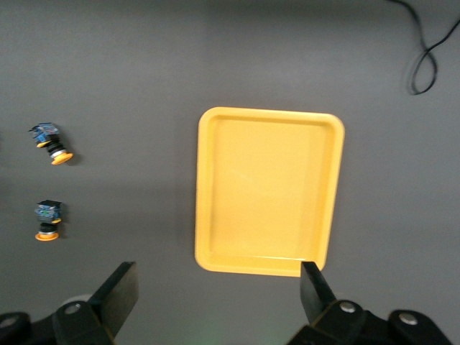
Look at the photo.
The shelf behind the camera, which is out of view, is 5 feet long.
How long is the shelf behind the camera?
The shelf behind the camera is 5 feet long.
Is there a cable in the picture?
Yes, there is a cable in the picture.
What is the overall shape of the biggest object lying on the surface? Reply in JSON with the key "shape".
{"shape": "rectangle with rounded corners"}
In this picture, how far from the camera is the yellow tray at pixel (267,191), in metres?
Depth: 0.563 m.
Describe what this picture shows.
A yellow tray lies on a grey surface with two small blue, black and orange objects to its left, a black cable at the top right and black gripper parts along the bottom edge.
